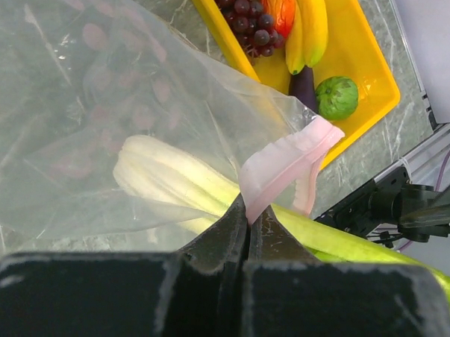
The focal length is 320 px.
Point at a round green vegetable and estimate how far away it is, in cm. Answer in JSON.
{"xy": [337, 91], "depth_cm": 49.9}
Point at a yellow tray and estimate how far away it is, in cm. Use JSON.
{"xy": [353, 59], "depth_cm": 57.4}
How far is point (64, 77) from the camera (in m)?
0.385
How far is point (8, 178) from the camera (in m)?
0.358
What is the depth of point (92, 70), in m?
0.395
